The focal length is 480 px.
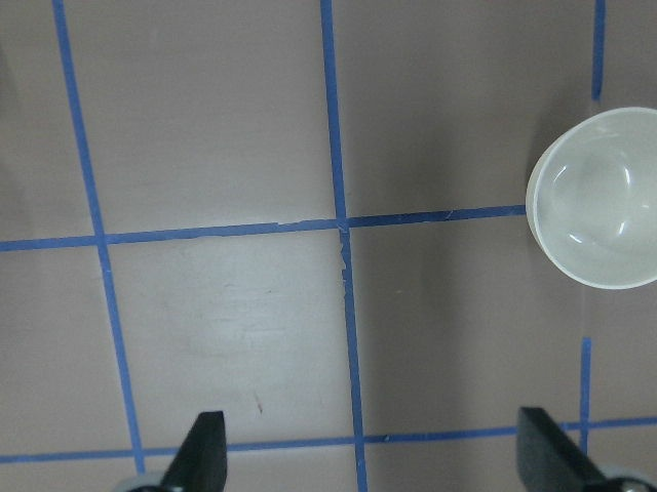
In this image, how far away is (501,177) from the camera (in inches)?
17.81

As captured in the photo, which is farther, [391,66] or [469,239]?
[469,239]

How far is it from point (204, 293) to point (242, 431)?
15.6cm

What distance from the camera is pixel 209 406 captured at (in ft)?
1.643

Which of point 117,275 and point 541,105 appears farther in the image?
point 117,275

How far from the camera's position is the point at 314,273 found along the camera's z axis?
1.546 ft

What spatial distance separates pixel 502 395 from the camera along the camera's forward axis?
497 mm

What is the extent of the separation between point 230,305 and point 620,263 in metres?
0.370

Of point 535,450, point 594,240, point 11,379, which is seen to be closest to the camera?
point 535,450

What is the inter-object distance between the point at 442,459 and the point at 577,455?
441mm

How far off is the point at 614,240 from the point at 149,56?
18.56 inches

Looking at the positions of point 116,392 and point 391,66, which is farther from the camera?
point 116,392

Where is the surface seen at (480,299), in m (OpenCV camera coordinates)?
(0.150, 0.052, 0.476)

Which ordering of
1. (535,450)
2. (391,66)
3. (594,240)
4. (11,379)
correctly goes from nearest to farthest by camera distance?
(535,450), (391,66), (594,240), (11,379)

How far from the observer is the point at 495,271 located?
0.471 metres

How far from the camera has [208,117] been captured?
0.442m

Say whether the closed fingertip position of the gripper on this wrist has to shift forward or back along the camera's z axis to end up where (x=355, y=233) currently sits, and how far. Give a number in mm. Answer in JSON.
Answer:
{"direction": "forward", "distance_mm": 303}

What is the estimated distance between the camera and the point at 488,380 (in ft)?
1.621

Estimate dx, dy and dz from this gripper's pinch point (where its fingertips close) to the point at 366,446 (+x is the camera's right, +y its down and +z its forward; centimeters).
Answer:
(2.6, 15.5, 34.9)

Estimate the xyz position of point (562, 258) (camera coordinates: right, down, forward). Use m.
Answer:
(0.203, 0.010, 0.418)

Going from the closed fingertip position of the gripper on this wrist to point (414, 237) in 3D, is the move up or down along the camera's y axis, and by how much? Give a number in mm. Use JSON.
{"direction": "up", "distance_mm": 68}

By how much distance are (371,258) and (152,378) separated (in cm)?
25.9

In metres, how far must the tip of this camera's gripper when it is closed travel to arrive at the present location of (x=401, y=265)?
0.317

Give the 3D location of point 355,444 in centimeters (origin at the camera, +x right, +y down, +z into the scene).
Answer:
(2.6, 21.0, 50.9)

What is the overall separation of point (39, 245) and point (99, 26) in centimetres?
21.6

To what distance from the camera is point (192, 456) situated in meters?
0.118

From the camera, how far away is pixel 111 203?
0.458 meters
